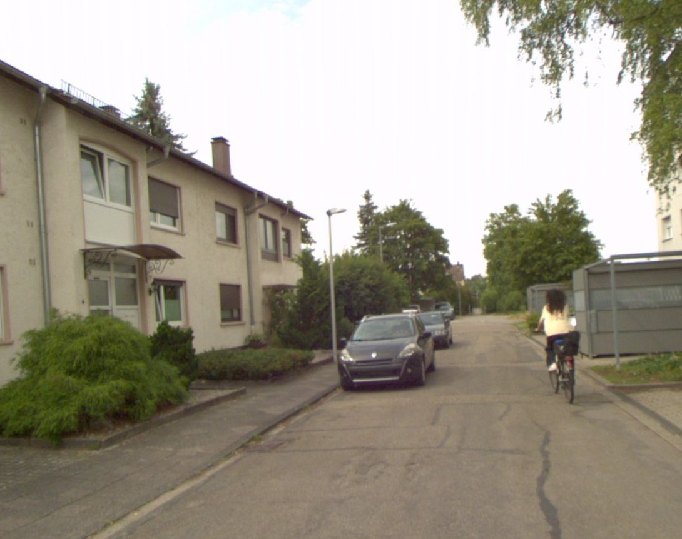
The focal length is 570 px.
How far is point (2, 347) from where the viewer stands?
34.7 ft

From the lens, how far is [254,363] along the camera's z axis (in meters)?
12.5

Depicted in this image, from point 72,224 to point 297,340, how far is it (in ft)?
25.7

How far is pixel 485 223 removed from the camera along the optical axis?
62843 millimetres

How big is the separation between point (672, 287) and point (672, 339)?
1251 millimetres

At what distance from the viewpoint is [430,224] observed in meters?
51.5

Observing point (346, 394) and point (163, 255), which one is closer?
point (346, 394)

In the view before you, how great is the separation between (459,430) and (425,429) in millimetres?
493

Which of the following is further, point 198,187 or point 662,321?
point 198,187

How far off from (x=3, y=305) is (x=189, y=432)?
5198mm

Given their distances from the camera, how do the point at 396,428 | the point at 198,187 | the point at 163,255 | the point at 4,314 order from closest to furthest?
1. the point at 396,428
2. the point at 4,314
3. the point at 163,255
4. the point at 198,187

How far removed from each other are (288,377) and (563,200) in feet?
84.2

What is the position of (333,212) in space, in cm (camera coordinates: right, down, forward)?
(-18, -167, 1723)

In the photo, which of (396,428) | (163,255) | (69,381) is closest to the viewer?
(69,381)

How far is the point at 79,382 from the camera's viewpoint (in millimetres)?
7436

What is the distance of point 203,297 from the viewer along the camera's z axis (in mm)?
17894

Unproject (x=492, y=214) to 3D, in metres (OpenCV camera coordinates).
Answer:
(16.65, -5.92, 62.41)

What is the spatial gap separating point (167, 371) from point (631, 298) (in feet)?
35.4

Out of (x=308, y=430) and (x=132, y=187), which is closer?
(x=308, y=430)

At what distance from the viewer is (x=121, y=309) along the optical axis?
547 inches

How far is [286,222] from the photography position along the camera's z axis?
2620 cm

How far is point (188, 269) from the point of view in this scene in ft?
56.3

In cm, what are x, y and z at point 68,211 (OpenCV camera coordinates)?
(-534, -110, 1156)
